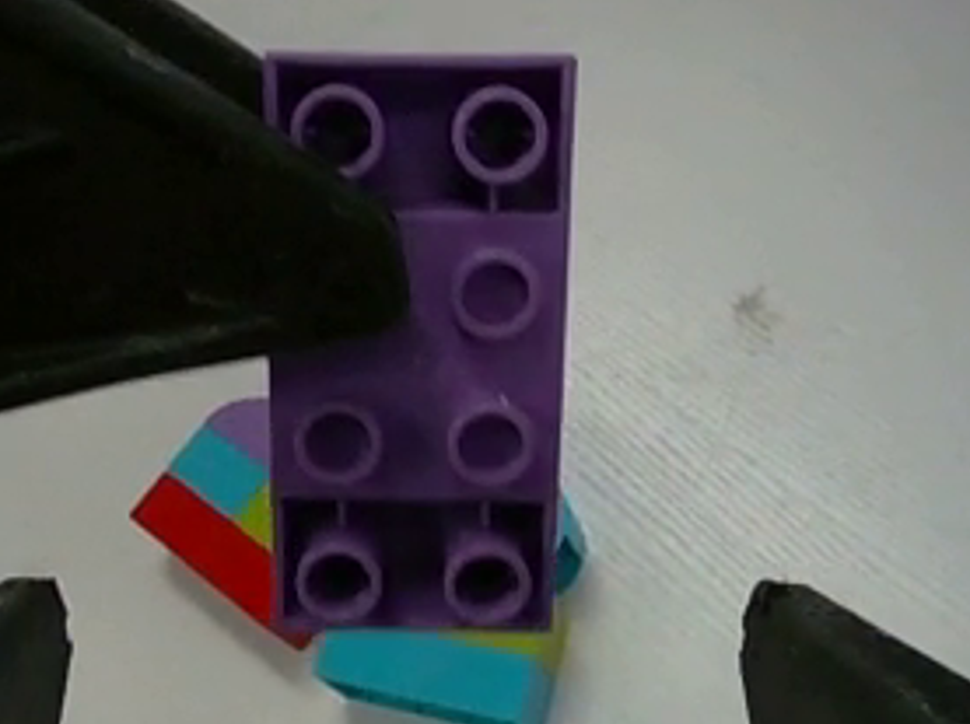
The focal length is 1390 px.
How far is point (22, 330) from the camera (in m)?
0.13
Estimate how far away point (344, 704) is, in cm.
42.5
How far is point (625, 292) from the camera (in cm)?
45.3
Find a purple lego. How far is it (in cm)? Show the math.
Pixel: (421, 334)
Opposite edges: (420, 61), (420, 624)
Span in pixels = 624 − 61 = 563 px
Actual span ≈ 5.8 cm
Distance from the camera = focal length × actual span / span in pixels = 1390 × 5.8 / 563 = 14.3 cm
